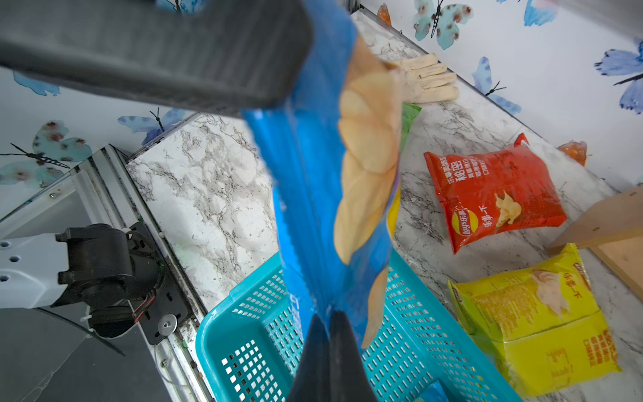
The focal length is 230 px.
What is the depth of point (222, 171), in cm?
47.0
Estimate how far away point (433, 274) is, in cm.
38.7
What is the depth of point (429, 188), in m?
0.443
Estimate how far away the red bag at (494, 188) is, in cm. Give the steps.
Real span ≈ 18.0 cm
Edge pixels: (440, 203), (548, 174)
Span in pixels = sqrt((548 - 440)^2 + (203 - 174)^2) = 112 px
Distance from the camera = focal length * real span / span in pixels = 230 * 18.0 / 112 = 37.0 cm
